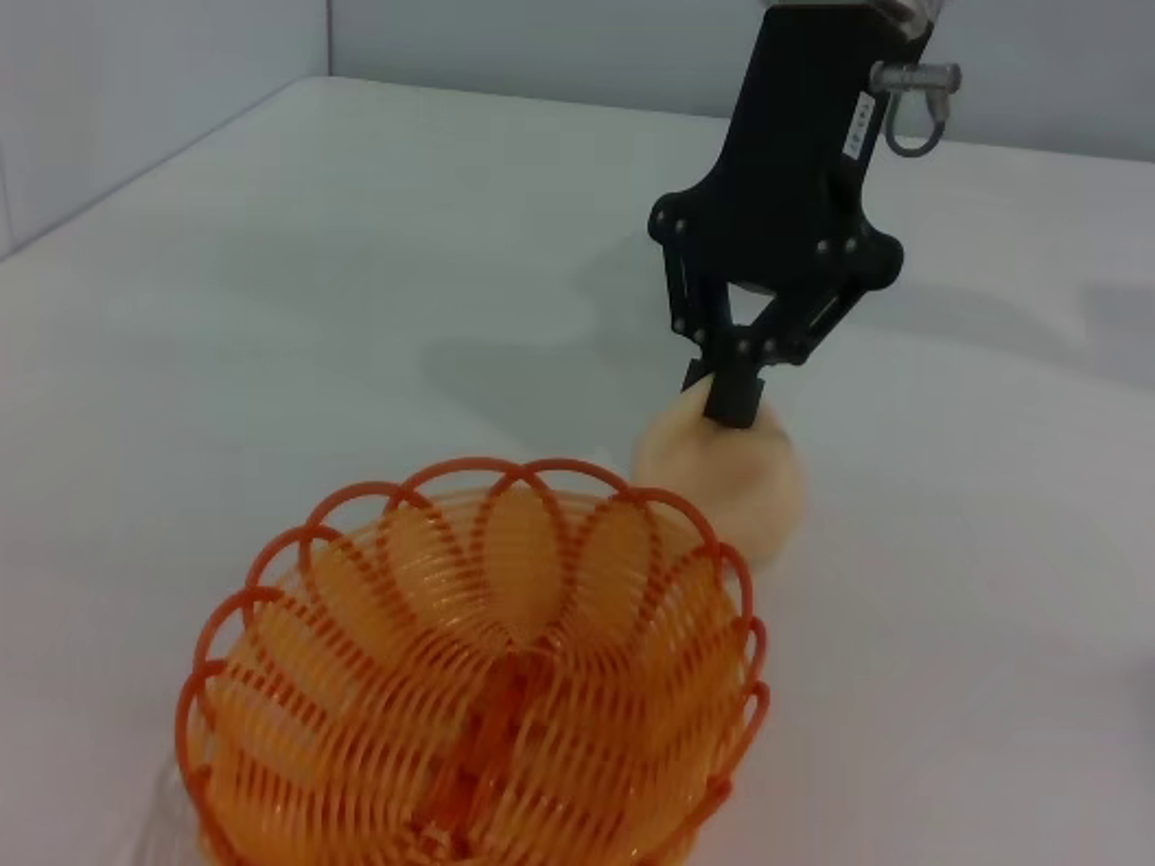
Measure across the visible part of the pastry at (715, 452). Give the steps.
Real size: about 5.7 cm
Endpoints: (663, 413), (801, 516)
Size in pixels = sqrt((801 - 663)^2 + (516 - 413)^2) = 172 px
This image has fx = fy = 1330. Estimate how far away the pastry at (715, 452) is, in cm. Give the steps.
Distance = focal length * real size / size in pixels = 1330 * 5.7 / 172 = 44.1 cm
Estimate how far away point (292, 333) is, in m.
0.58
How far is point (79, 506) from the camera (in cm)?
45.6
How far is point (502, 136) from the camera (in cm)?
82.9
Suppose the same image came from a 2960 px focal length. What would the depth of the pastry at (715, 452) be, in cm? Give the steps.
Distance = focal length * real size / size in pixels = 2960 * 5.7 / 172 = 98.1 cm
